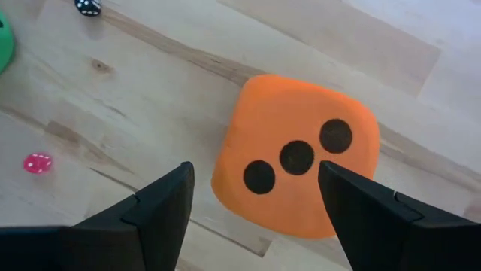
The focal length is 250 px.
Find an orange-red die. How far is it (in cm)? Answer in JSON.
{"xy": [297, 154], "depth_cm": 12.4}
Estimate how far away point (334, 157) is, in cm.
12.4
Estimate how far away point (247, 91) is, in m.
0.130
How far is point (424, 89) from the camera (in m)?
0.196
